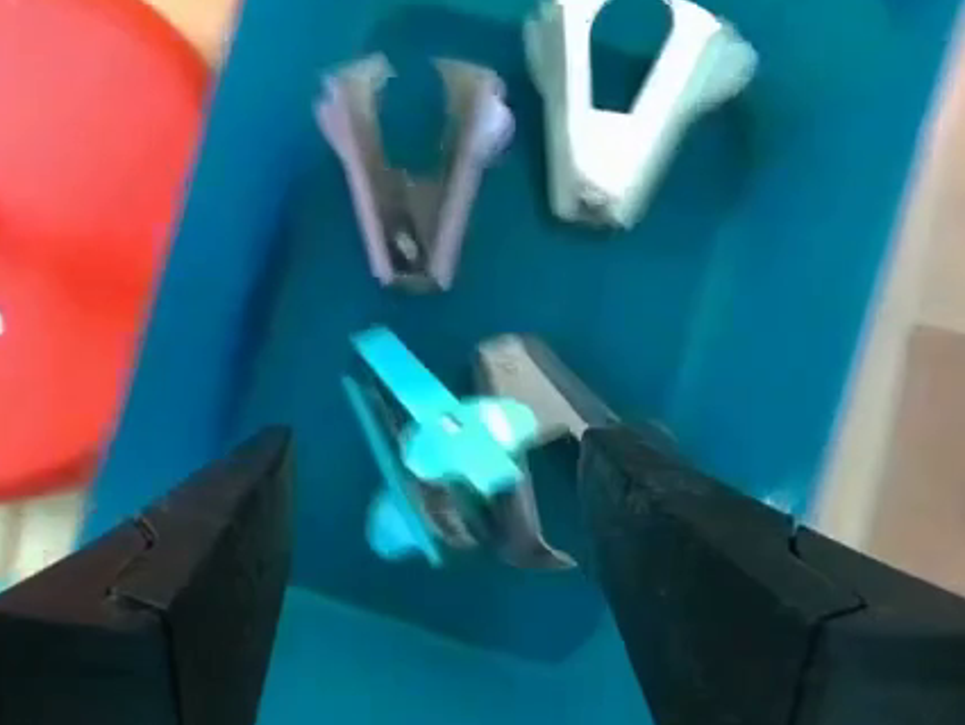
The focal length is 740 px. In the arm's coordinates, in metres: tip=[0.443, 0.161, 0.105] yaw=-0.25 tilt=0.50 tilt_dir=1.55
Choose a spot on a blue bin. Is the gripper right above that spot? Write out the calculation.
Blue bin: at (700, 310)
Where the gripper would land: (451, 469)
Gap right in the picture ~ 0.064 m
Gap up in the picture ~ 0.040 m
Picture right, in the arm's axes = (cos(yaw), sin(yaw)) = (cos(-0.25), sin(-0.25)) = (0.969, -0.247)
Picture up, in the arm's axes = (-sin(yaw), cos(yaw)) = (0.247, 0.969)
Move = gap right * picture right + gap up * picture up = 0.064 * (0.969, -0.247) + 0.040 * (0.247, 0.969) = (0.072, 0.023) m
Target = tip + move = (0.443, 0.161) + (0.072, 0.023) = (0.515, 0.184) m
Distance to move = sqrt(0.072**2 + 0.023**2) = 0.076 m
Lined up (within 0.02 m)? 0.076 >= 0.02, so no
